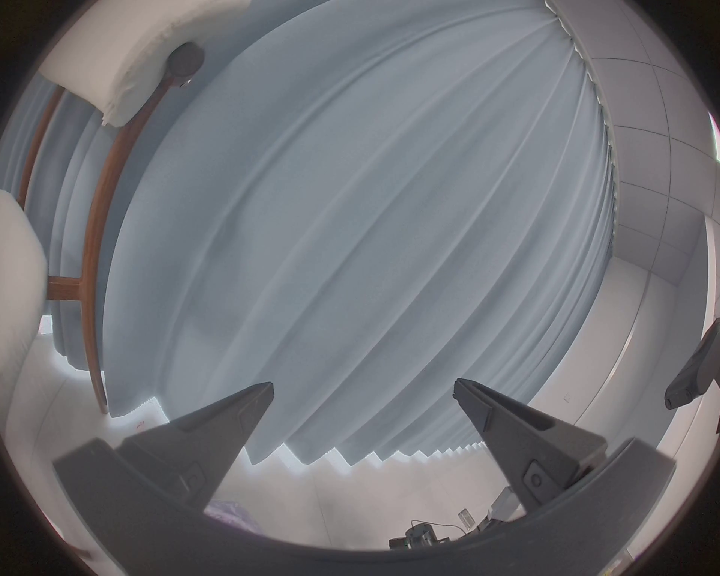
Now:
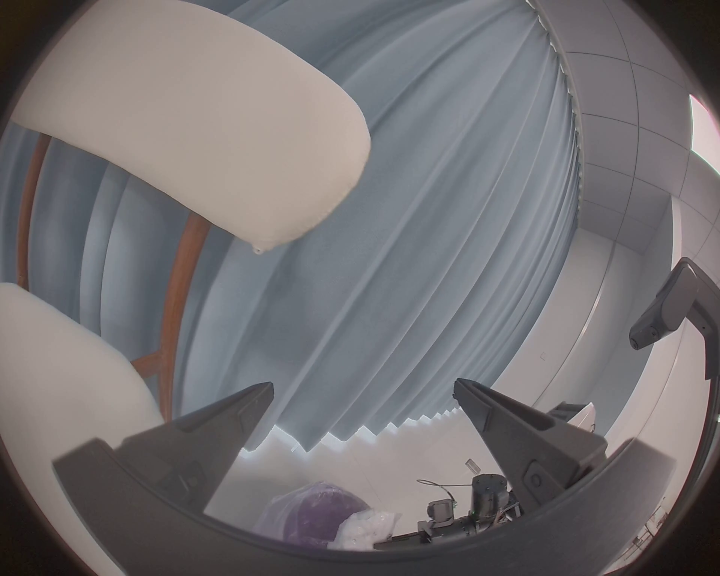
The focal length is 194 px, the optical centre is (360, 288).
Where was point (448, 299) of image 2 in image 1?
[455, 302]
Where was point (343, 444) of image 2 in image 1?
[305, 467]
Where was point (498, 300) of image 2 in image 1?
[524, 320]
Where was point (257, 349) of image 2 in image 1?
[193, 320]
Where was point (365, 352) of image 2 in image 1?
[328, 355]
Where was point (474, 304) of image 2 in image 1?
[492, 318]
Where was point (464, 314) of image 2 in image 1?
[479, 330]
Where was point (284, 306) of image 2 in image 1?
[222, 268]
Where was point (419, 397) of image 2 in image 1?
[414, 430]
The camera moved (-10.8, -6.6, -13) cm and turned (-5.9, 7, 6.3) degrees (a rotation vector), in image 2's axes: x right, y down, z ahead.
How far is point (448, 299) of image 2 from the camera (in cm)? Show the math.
In image 1: (455, 302)
Lens distortion: small
Without the rotation = (455, 302) rotated by (5.9, -7, -6.3) degrees = (427, 273)
Shift in y = 273 − 299 = -26 px
Pixels from centre = 273 − 288 = -15 px
Depth = (focal length × move down − pixels from centre × move ahead) / shift = (194 × (-6.6) − (-15) × (-13)) / (-26) = (-1280.4 − 195) / (-26) = -1475.4 / (-26) = 56.7 cm
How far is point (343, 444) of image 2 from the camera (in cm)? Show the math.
In image 1: (305, 467)
Lens distortion: too large to triangulate
Depth ≈ 65.8 cm
